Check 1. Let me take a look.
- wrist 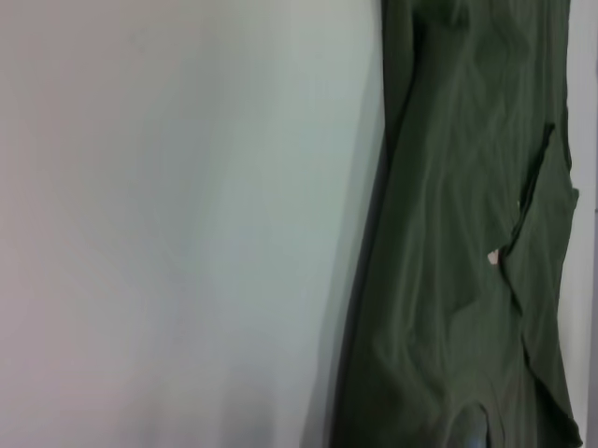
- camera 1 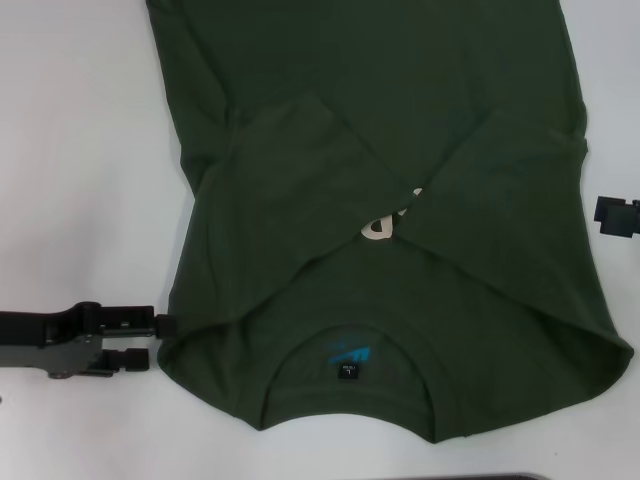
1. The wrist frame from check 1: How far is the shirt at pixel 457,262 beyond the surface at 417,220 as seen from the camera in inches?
2.2 inches.
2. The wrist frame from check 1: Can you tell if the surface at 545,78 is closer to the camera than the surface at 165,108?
No.
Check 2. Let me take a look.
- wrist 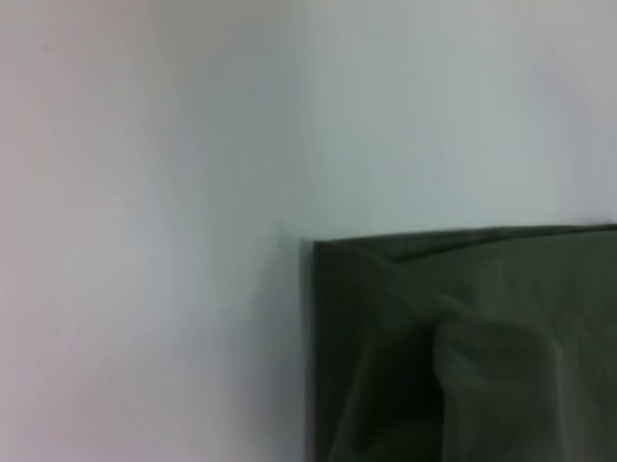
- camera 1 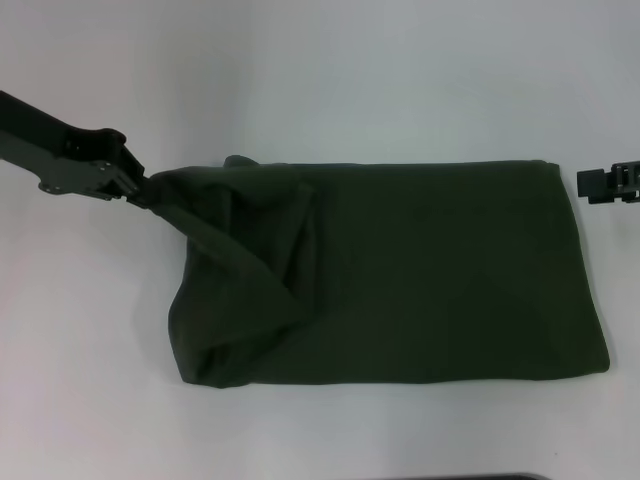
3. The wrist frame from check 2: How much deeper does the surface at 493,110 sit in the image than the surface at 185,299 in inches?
6.2 inches.
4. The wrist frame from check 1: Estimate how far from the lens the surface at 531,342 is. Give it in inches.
18.0 inches.
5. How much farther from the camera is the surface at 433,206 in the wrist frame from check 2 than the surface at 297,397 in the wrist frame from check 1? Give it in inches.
6.1 inches.
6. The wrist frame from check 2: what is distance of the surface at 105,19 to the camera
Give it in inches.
9.2 inches.
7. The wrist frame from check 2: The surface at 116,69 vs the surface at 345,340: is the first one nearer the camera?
Yes.
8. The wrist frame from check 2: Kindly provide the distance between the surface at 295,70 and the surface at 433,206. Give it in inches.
4.5 inches.
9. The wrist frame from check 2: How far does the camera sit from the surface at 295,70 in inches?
11.5 inches.
